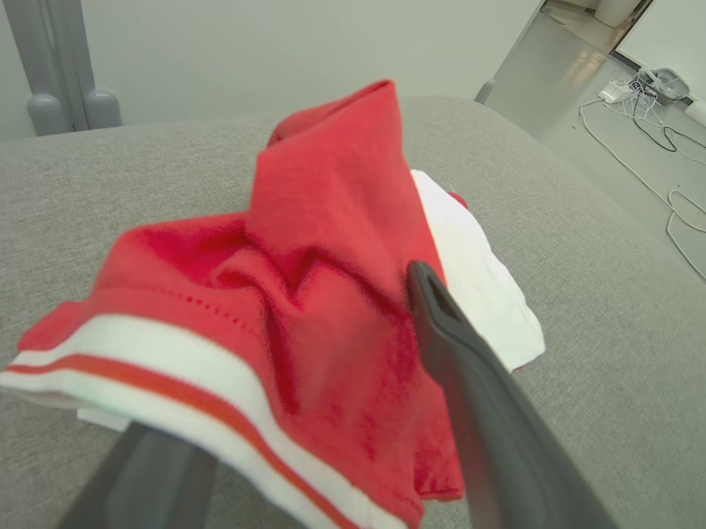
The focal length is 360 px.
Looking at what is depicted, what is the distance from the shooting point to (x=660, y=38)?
2.645 m

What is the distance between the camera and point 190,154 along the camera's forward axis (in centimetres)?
25.6

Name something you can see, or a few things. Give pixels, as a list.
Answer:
- striped hem (165, 368)

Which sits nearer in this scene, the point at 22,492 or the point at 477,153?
the point at 22,492

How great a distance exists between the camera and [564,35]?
3.005 meters

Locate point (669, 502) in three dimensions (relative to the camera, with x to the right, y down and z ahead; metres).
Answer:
(0.191, 0.144, 0.222)

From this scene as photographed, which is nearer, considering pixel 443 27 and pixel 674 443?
pixel 674 443

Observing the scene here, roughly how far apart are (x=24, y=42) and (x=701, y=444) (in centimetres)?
74.1

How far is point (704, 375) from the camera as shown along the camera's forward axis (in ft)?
1.017

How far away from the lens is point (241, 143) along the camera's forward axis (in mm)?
283

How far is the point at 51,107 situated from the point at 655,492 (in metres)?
0.691

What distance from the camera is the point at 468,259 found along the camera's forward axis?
0.658ft

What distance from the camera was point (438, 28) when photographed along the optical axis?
0.730 meters

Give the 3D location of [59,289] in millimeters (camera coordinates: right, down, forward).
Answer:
(-141, 13, 162)

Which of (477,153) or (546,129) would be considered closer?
(477,153)

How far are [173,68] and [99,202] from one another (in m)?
0.392

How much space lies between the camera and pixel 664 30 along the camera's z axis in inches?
102.79

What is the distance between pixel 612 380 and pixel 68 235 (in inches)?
13.98
